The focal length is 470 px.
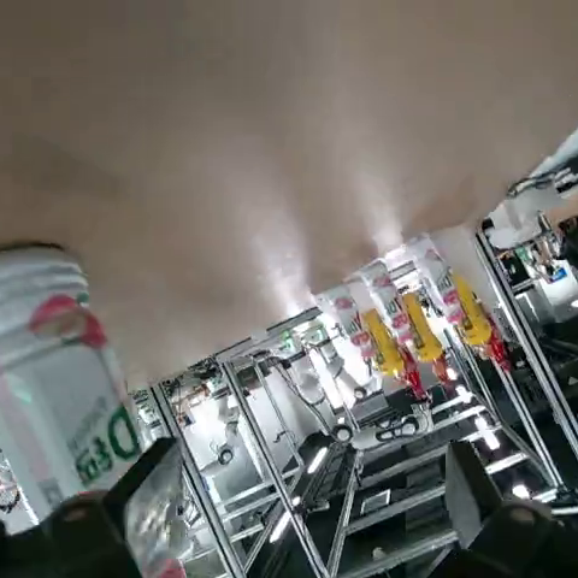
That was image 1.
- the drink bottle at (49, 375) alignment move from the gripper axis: 5.3 inches to the left / 0.1 inches up
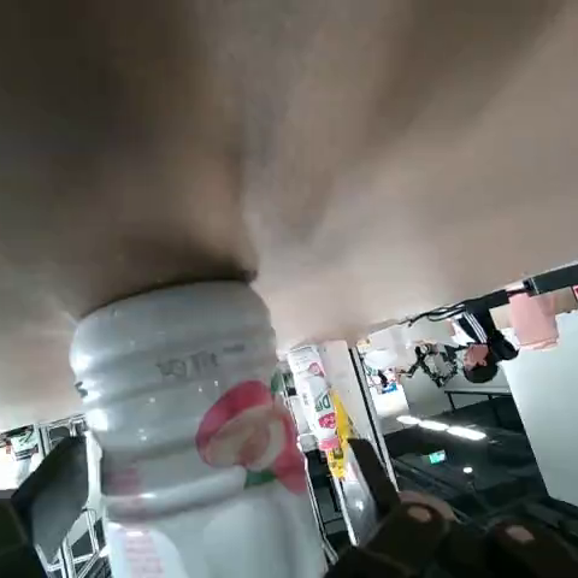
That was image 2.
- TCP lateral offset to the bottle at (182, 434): 0.3 inches to the left
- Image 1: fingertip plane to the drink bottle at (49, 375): 2.7 inches
